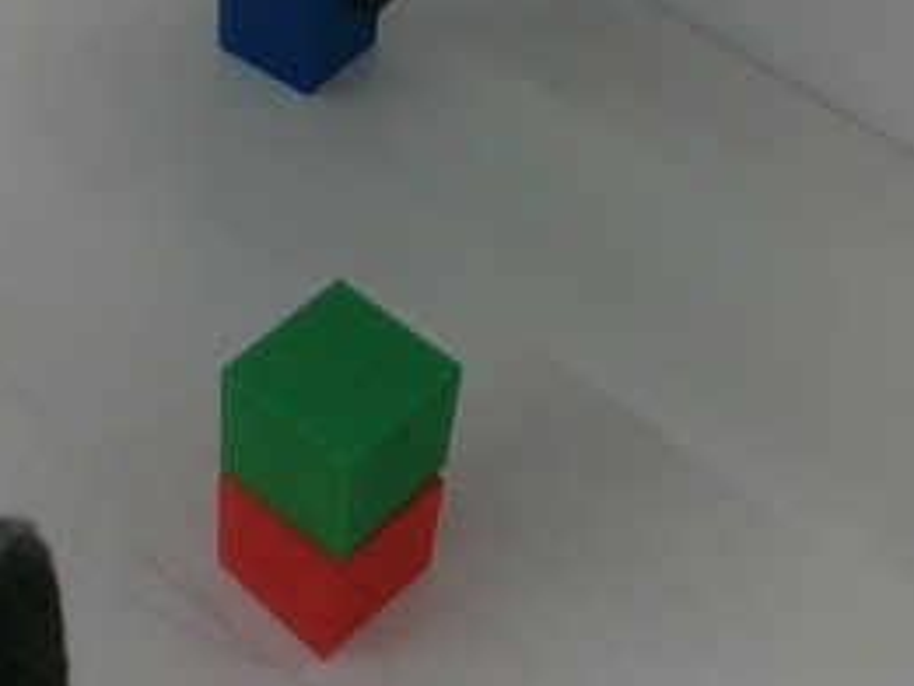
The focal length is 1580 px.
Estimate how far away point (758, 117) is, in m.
0.732
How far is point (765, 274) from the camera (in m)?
0.663
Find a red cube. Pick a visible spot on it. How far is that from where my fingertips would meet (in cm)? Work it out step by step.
Where the fingertips would meet: pixel (554, 625), depth ≈ 11.9 cm
Red cube: pixel (320, 593), depth ≈ 49.0 cm
Ahead = object depth - fingertip depth = 49.0 - 11.9 = 37.1 cm
Right of the fingertips ≈ -5.2 cm
Down from the fingertips ≈ 8.9 cm
Total distance = √(ahead² + right² + down²) = √(37.1² + (-5.2)² + 8.9²) = 38.5 cm
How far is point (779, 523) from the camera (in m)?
0.577
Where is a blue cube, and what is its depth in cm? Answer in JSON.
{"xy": [299, 29], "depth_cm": 67.7}
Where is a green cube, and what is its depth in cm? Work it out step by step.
Position in the image: (344, 383)
Edge pixels: (264, 502), (404, 327)
Span in the image = √((404 - 264)² + (502 - 327)²) = 224 px
Actual span ≈ 6.9 cm
Distance = focal length × actual span / span in the image = 1580 × 6.9 / 224 = 48.7 cm
